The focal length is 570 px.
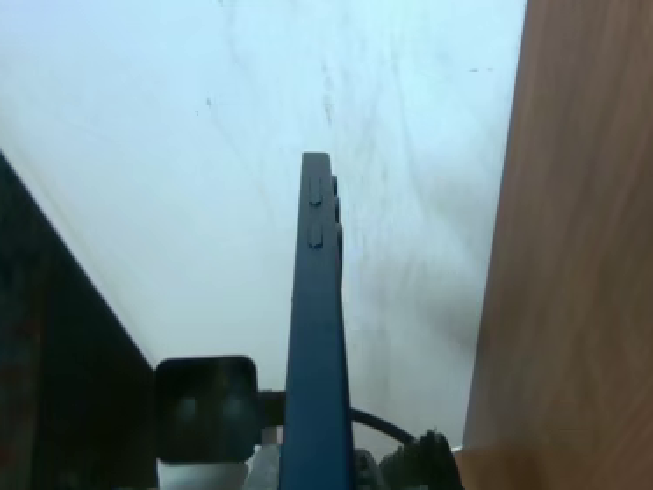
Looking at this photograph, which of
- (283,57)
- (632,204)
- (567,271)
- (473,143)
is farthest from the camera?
(473,143)

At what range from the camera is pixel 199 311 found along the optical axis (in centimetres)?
55.4

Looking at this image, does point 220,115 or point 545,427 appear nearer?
point 220,115

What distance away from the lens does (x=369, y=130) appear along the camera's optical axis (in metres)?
0.446

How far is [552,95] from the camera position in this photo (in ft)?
1.288

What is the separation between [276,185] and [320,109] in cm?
7.5

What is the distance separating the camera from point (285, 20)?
0.370 metres

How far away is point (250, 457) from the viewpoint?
23.3 centimetres

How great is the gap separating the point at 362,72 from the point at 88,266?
0.279 m

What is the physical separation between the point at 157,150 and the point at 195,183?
4.1cm

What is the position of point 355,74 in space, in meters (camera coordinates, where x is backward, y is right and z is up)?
(-0.409, 0.021, 0.121)

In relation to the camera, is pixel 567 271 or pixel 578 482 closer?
pixel 567 271

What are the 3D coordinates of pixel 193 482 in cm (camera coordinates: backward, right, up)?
(-22.9, -5.4, -9.7)

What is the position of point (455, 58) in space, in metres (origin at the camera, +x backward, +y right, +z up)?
(-0.417, 0.094, 0.135)

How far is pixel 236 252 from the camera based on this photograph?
507 millimetres

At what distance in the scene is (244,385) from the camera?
24.4 cm

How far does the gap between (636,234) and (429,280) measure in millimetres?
276

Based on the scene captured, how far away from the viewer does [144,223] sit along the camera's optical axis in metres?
0.464

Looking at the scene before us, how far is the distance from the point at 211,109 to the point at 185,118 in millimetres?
20

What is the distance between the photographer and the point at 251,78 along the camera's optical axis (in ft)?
1.292

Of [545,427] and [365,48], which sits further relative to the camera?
[545,427]

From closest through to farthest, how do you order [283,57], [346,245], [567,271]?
[283,57], [567,271], [346,245]

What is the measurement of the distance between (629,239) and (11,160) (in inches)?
16.27
